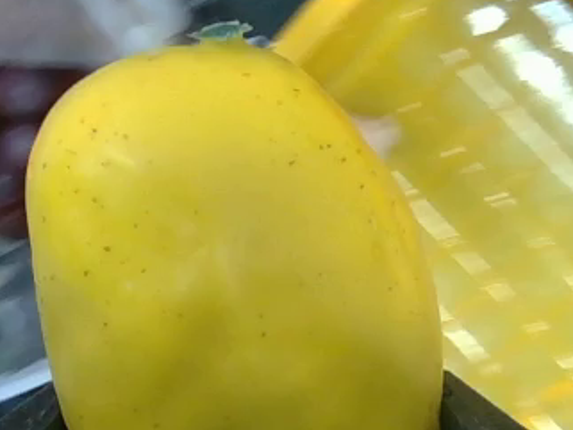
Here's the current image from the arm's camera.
As far as I can tell, pixel column 325, row 81 is 33 cm from the camera.
From the lens, the yellow fruit at column 238, row 291 is about 9 cm away.
The range offset of pixel column 77, row 33 beyond pixel column 100, row 197 is 19 cm.
The straight-line distance between pixel column 77, row 33 and the yellow fruit at column 238, row 291 is 22 cm.
The depth of pixel column 159, row 106 is 10 cm.
The camera is separated from pixel column 416, row 193 by 33 cm.
The camera sees pixel column 81, row 418 at a depth of 10 cm.
